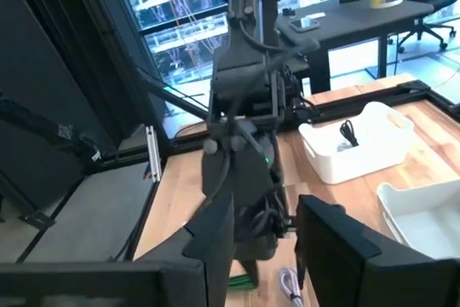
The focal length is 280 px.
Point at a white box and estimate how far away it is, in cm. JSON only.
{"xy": [383, 128], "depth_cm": 59.6}
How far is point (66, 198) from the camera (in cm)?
229.5
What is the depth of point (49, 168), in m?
2.23
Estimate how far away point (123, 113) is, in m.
2.73
